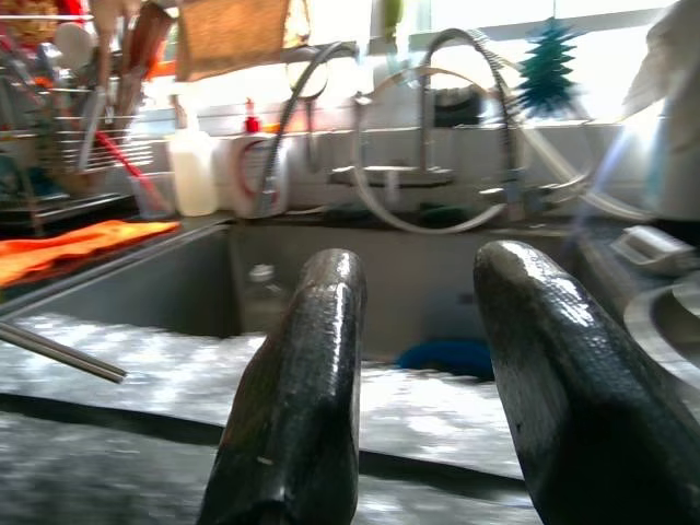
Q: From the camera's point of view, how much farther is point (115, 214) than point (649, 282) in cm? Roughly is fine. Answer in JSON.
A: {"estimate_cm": 42}
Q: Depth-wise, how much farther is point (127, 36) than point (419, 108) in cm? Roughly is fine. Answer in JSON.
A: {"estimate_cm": 9}
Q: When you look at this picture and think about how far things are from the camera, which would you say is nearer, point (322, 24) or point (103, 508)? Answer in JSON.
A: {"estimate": "point (103, 508)"}
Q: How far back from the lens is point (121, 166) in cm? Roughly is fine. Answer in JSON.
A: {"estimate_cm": 75}
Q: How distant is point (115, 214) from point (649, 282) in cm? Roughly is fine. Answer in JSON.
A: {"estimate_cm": 81}
